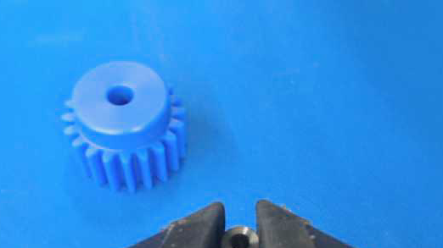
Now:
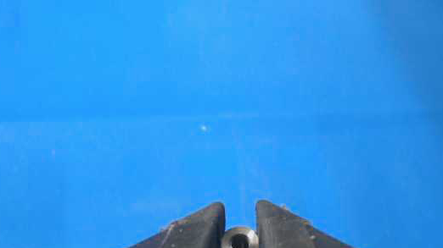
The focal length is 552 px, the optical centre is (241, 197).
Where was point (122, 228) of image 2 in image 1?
[30, 56]
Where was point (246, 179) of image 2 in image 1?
[136, 15]
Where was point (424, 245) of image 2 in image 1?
[288, 48]
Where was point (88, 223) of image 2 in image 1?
[0, 55]
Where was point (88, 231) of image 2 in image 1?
[1, 61]
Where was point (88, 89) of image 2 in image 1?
out of view
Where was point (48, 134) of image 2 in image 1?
out of view
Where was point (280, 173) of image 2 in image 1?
[165, 8]
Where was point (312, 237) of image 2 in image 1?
on the gripper
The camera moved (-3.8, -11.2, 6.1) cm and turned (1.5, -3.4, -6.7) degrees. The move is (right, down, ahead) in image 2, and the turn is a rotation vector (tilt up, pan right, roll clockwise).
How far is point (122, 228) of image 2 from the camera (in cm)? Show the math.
In image 1: (30, 56)
Lens distortion: small
Corrected for the turn = (30, 56) rotated by (-1.5, 3.4, 6.7) degrees = (84, 53)
Shift in y = 53 − 228 = -175 px
Pixels from centre = 53 − 197 = -144 px
Depth = (focal length × move down − pixels from centre × move ahead) / shift = (552 × (-11.2) − (-144) × 6.1) / (-175) = (-6182.4 − (-878.4)) / (-175) = -5304 / (-175) = 30.3 cm
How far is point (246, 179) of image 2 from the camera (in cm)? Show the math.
In image 1: (136, 15)
Lens distortion: small
Corrected for the turn = (136, 15) rotated by (-1.5, 3.4, 6.7) degrees = (191, 23)
Shift in y = 23 − 179 = -156 px
Pixels from centre = 23 − 197 = -174 px
Depth = (focal length × move down − pixels from centre × move ahead) / shift = (552 × (-11.2) − (-174) × 6.1) / (-156) = (-6182.4 − (-1061.4)) / (-156) = -5121 / (-156) = 32.8 cm
